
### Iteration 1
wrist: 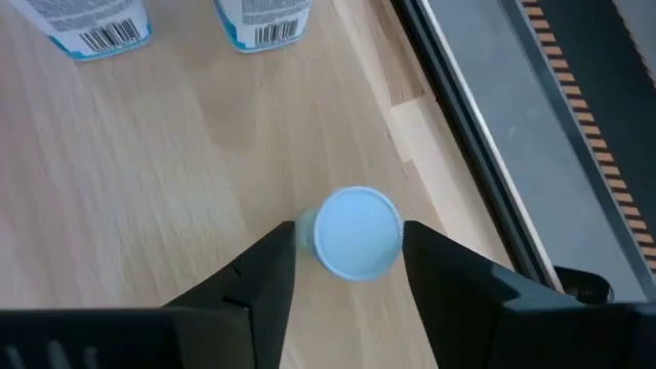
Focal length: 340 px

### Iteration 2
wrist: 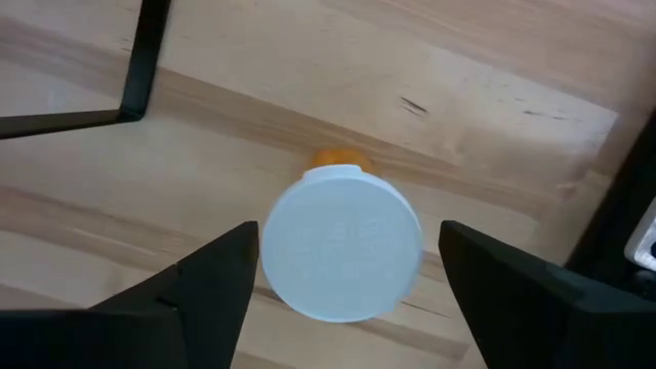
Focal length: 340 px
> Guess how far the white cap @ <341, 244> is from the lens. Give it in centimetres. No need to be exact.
9 cm.
